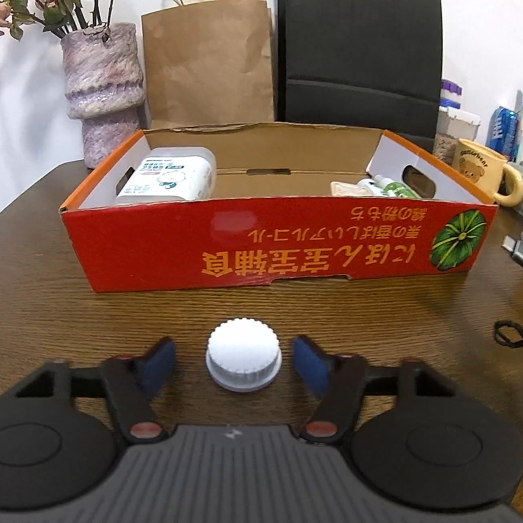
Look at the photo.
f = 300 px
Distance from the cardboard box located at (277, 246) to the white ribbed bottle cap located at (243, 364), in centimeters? roughly 8.2 centimeters
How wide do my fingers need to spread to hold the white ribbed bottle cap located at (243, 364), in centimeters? roughly 3.9 centimeters
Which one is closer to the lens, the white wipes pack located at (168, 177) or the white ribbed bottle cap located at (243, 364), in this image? the white ribbed bottle cap
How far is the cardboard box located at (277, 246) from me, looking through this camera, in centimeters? roughly 19.1 centimeters
